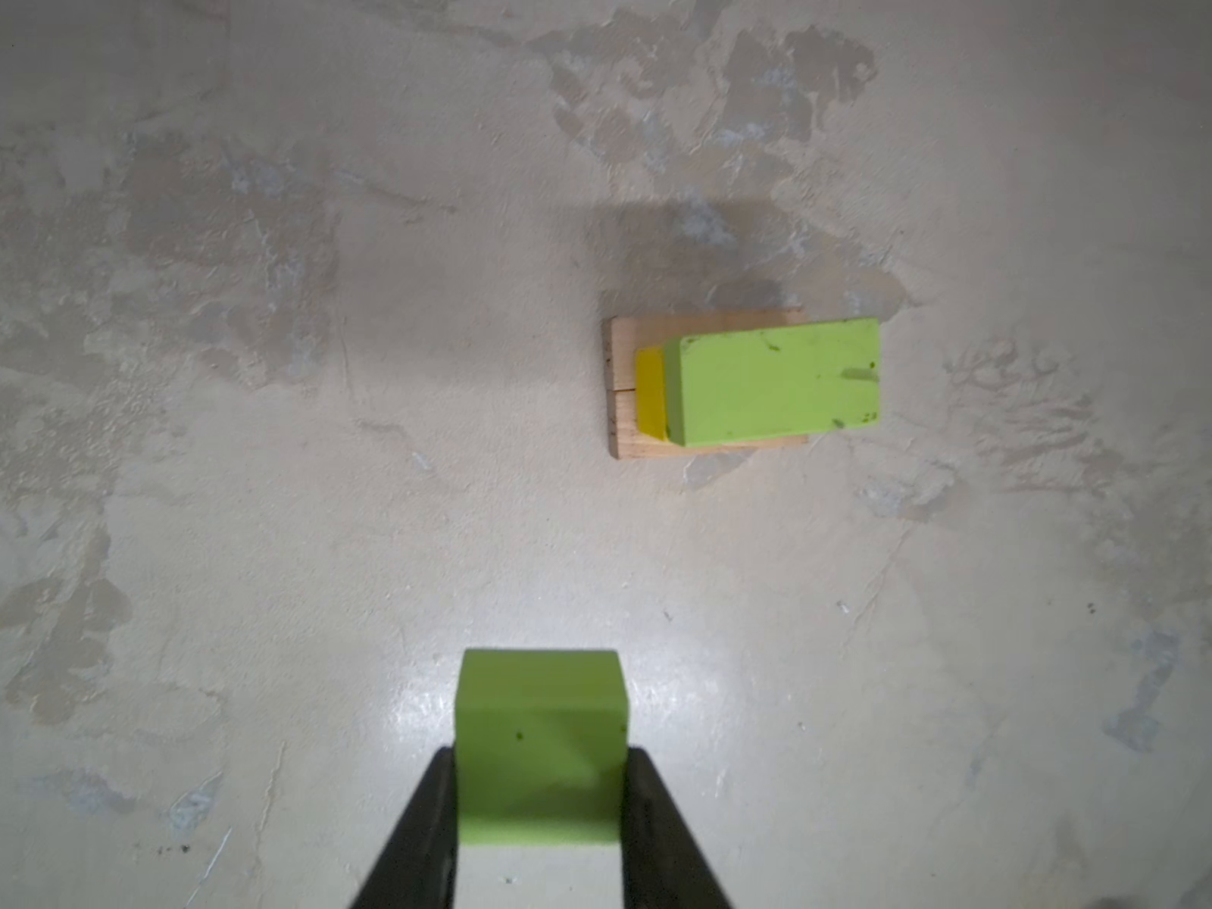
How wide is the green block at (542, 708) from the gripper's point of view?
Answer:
2.9 cm
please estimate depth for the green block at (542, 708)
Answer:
8.6 cm
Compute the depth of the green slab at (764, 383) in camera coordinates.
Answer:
14.3 cm
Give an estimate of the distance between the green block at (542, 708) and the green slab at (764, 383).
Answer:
10.2 cm
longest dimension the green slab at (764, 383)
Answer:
6.1 cm
